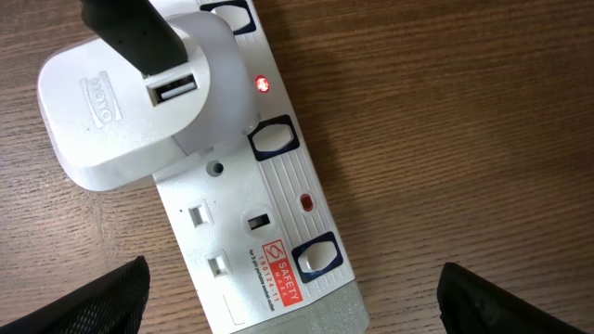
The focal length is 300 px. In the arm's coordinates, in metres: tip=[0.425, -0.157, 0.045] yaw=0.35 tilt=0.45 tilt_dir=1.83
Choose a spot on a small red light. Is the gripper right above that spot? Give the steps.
Small red light: pixel (263, 85)
Going straight down, the gripper lands at: (290, 251)
Gap right in the image ≈ -0.012 m
Gap up in the image ≈ 0.068 m
Image right, in the arm's axes = (cos(yaw), sin(yaw)) = (cos(0.35), sin(0.35)) = (0.939, 0.343)
Image up, in the arm's axes = (-sin(yaw), cos(yaw)) = (-0.343, 0.939)
Move = gap right × image right + gap up × image up = -0.012 × (0.939, 0.343) + 0.068 × (-0.343, 0.939) = (-0.035, 0.060) m
New position = tip + move = (0.425, -0.157) + (-0.035, 0.060) = (0.390, -0.097) m
Length of the move = √((-0.035)² + 0.060²) = 0.069 m
Lined up (within 0.02 m)? 0.069 ≥ 0.02, so no
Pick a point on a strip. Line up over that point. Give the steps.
Strip: pixel (278, 204)
Going straight down, the gripper lands at: (290, 251)
Gap right in the image ≈ -0.005 m
Gap up in the image ≈ 0.020 m
Image right, in the arm's axes = (cos(yaw), sin(yaw)) = (cos(0.35), sin(0.35)) = (0.939, 0.343)
Image up, in the arm's axes = (-sin(yaw), cos(yaw)) = (-0.343, 0.939)
Move = gap right × image right + gap up × image up = -0.005 × (0.939, 0.343) + 0.020 × (-0.343, 0.939) = (-0.012, 0.017) m
New position = tip + move = (0.425, -0.157) + (-0.012, 0.017) = (0.413, -0.140) m
Length of the move = √((-0.012)² + 0.017²) = 0.021 m
Lined up already (within 0.02 m)? 0.021 ≥ 0.02, so no
